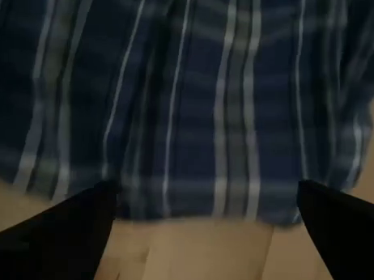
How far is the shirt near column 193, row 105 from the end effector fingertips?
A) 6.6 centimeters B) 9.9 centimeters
B) 9.9 centimeters
